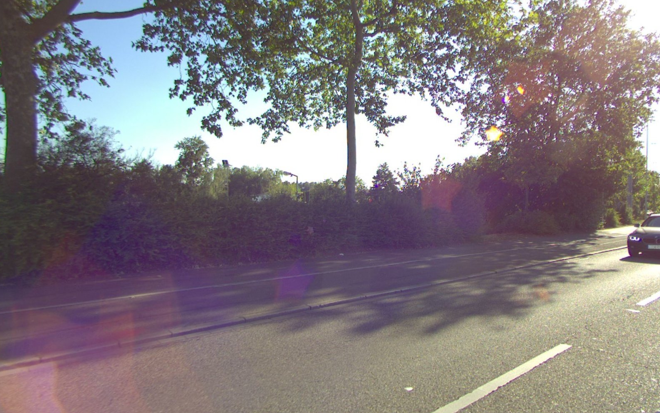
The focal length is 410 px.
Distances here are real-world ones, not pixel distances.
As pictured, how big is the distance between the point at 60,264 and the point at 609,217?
1381 inches

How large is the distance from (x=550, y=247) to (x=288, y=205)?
10.2 meters

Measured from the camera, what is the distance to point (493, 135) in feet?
105

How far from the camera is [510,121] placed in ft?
86.7

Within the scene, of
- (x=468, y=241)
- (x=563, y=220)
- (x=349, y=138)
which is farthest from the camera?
(x=563, y=220)

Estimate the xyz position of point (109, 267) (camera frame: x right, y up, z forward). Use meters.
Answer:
(-4.33, -1.14, 8.24)

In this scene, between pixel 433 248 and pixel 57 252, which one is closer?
pixel 57 252

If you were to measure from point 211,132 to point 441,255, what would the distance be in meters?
7.65

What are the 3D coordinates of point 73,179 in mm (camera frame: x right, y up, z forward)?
(-5332, 532, 8710)

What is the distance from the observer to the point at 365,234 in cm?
1301

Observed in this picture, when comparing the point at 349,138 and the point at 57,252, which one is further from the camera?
the point at 349,138

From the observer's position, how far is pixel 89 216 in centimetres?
818

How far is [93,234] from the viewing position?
8.11 m

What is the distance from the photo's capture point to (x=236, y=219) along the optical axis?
10400mm

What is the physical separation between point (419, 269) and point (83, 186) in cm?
788

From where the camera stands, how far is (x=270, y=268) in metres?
9.51

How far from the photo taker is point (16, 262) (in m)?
7.36

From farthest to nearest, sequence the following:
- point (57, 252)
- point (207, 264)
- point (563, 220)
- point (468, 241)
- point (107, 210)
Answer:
point (563, 220) > point (468, 241) > point (207, 264) > point (107, 210) > point (57, 252)

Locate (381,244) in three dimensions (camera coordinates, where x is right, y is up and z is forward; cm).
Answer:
(167, -119, 1348)

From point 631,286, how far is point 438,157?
9.69 metres

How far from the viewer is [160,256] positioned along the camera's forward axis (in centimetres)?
885

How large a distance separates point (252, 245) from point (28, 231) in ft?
14.6

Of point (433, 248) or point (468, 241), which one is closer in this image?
point (433, 248)
